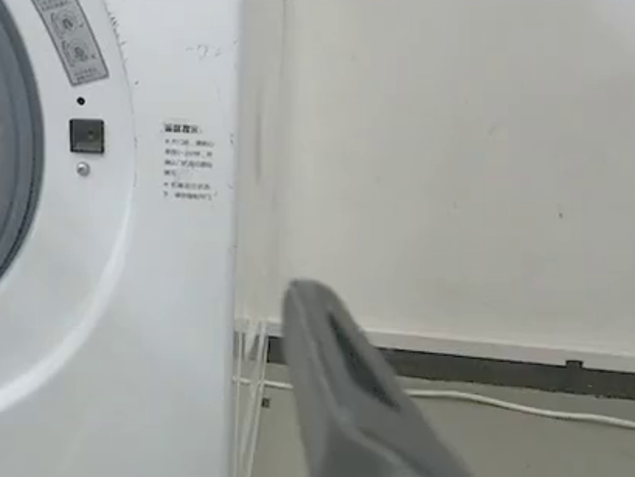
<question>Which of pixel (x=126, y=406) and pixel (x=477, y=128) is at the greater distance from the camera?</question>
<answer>pixel (x=477, y=128)</answer>
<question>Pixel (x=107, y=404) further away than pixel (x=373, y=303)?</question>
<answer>No.</answer>
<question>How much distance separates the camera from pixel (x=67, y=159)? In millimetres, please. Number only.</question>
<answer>467</answer>
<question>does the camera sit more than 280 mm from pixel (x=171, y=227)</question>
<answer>Yes.</answer>
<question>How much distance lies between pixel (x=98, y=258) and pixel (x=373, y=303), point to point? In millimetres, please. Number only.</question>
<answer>624</answer>
